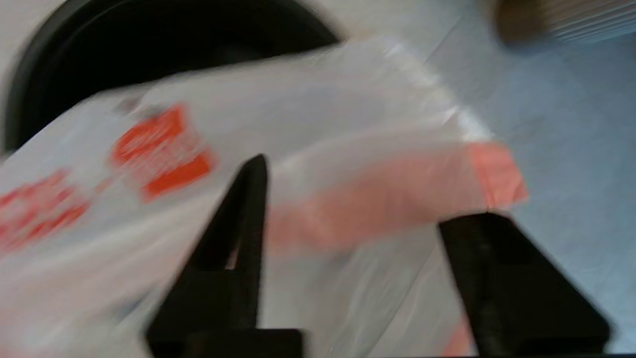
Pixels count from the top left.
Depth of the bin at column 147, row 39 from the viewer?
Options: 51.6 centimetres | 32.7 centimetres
32.7 centimetres
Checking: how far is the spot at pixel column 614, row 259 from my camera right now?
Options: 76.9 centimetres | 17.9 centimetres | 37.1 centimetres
76.9 centimetres
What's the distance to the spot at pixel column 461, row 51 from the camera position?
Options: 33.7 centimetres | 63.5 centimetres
63.5 centimetres
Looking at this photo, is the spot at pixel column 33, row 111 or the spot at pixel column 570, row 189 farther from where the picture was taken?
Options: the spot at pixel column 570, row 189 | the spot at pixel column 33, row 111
the spot at pixel column 570, row 189
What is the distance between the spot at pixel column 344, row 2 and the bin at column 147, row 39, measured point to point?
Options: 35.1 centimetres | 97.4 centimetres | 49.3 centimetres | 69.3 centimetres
35.1 centimetres
